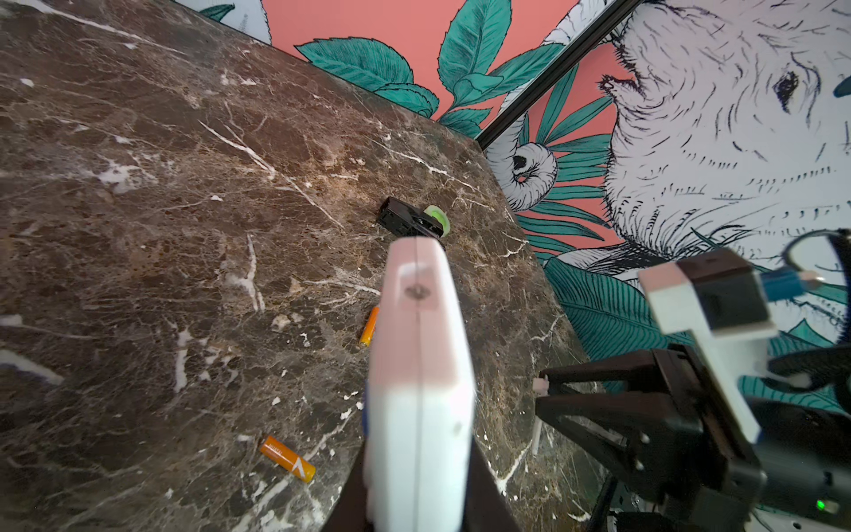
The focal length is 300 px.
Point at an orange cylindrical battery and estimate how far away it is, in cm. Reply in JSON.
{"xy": [273, 447], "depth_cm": 21.0}
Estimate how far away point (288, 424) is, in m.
0.230
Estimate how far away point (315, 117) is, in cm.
41.8
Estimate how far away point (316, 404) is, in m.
0.250
